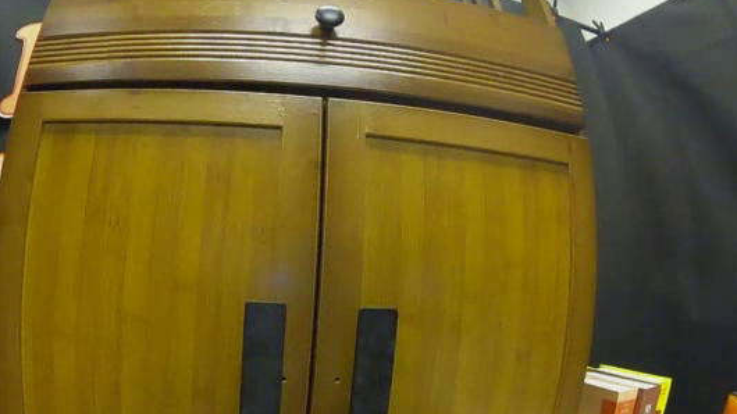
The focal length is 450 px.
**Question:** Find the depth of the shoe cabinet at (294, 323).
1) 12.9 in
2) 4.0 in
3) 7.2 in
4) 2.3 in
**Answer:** 1)

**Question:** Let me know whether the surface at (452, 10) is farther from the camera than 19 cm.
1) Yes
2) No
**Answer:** 1)

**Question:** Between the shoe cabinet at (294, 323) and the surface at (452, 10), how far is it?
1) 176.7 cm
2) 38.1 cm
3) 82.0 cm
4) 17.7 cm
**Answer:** 2)

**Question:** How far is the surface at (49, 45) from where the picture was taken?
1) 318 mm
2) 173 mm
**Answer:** 1)

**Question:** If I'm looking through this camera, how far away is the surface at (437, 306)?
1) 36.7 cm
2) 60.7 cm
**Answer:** 1)

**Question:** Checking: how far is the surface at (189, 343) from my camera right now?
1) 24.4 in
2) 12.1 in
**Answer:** 2)

